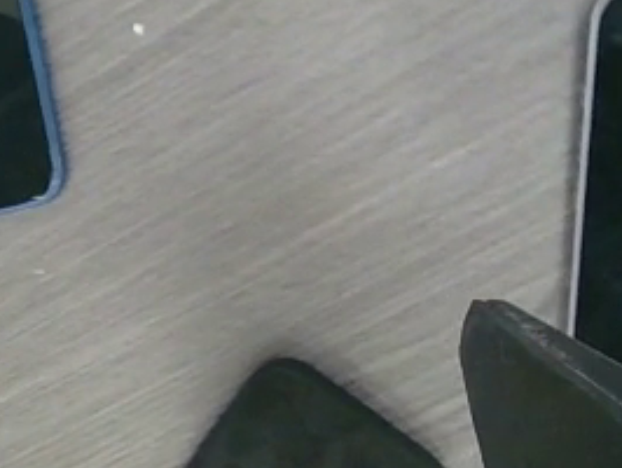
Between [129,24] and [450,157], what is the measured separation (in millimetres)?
116

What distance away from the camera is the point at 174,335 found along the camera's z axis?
1.012ft

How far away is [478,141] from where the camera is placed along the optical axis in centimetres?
29.3

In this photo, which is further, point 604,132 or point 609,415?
point 604,132

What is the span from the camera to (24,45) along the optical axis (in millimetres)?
304

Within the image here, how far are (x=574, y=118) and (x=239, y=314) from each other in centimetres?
12.2

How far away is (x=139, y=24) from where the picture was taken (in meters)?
0.306

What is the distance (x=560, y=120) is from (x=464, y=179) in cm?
3.4

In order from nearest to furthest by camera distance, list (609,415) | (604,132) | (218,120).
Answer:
1. (609,415)
2. (604,132)
3. (218,120)

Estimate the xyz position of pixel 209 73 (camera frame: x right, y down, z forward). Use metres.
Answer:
(-0.034, -0.054, 0.303)

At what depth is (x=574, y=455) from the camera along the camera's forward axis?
11.1 cm

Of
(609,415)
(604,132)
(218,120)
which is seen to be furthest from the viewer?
(218,120)

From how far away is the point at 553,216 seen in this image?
291 mm

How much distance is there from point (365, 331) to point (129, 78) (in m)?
0.116

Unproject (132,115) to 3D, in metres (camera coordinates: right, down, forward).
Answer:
(-0.061, -0.040, 0.308)

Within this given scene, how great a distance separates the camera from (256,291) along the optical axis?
0.998 feet

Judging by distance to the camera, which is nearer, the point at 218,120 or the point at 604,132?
the point at 604,132

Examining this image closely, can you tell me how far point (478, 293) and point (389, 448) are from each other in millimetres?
57

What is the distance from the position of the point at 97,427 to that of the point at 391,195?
0.422 ft

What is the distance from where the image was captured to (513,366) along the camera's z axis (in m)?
0.132

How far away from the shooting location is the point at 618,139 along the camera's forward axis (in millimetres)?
283

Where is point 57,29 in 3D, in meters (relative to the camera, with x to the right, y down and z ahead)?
(-0.088, -0.071, 0.310)
